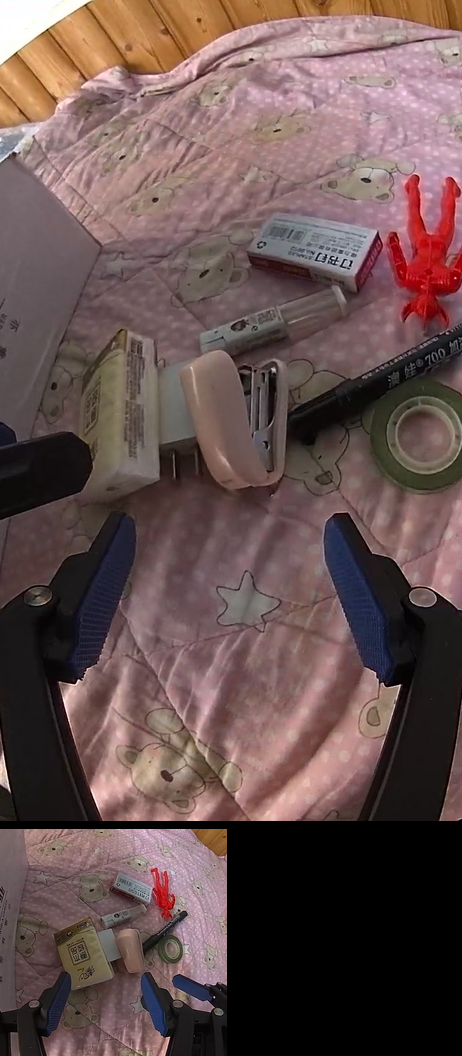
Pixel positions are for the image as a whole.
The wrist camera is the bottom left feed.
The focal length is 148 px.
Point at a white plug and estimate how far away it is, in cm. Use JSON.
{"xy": [110, 945], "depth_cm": 19.2}
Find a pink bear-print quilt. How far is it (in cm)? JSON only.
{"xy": [96, 833], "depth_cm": 28.5}
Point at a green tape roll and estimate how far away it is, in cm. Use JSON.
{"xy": [170, 948], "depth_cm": 23.2}
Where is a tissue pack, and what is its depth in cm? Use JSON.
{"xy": [81, 951], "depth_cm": 16.3}
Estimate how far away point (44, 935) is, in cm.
19.0
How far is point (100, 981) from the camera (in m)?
0.16
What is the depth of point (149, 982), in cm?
10.1
